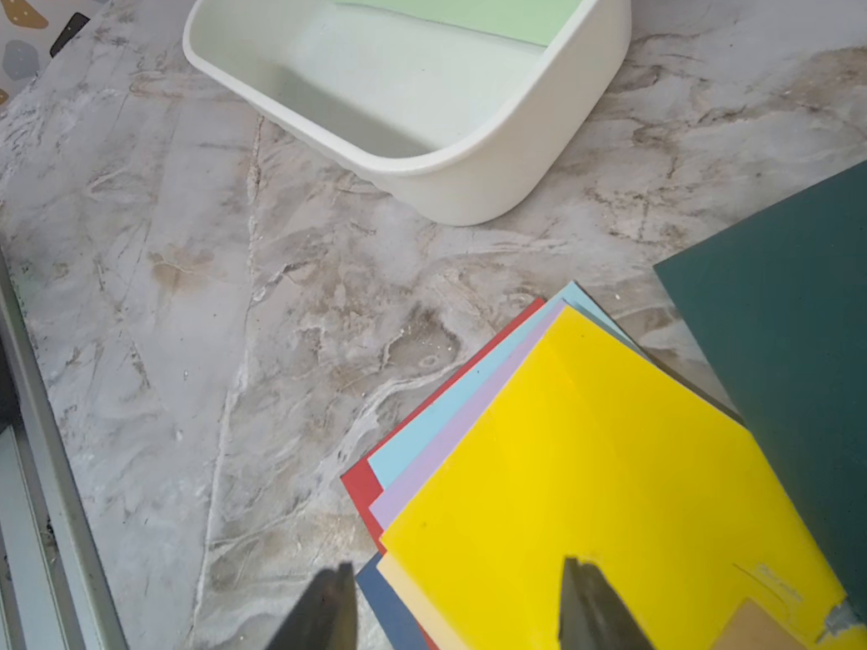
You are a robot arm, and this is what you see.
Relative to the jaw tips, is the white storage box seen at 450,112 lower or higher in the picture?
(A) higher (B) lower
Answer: A
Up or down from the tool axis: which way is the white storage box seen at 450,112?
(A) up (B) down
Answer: A
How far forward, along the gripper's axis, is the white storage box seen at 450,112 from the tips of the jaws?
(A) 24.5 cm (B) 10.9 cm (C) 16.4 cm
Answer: A
